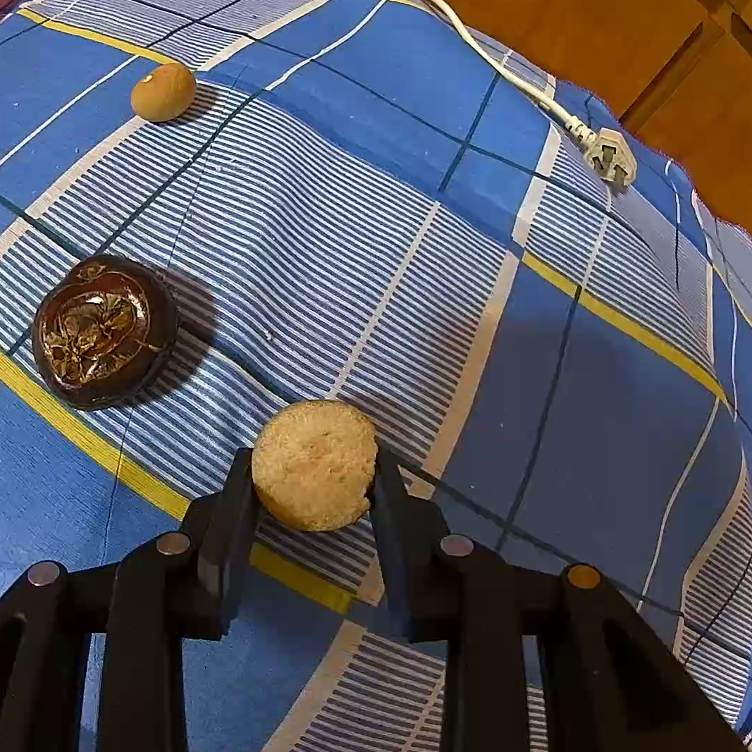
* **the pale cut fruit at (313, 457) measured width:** 3cm
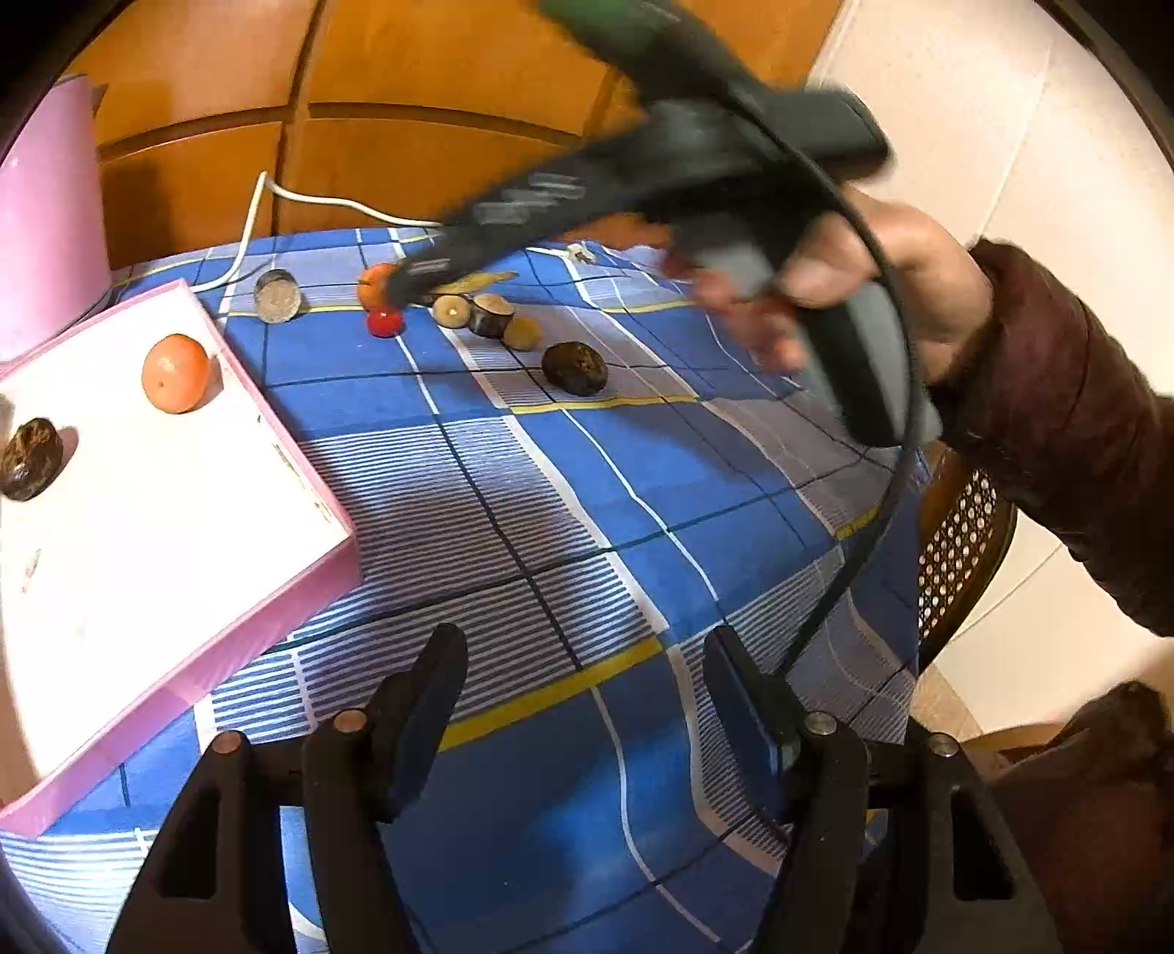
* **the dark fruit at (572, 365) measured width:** 5cm
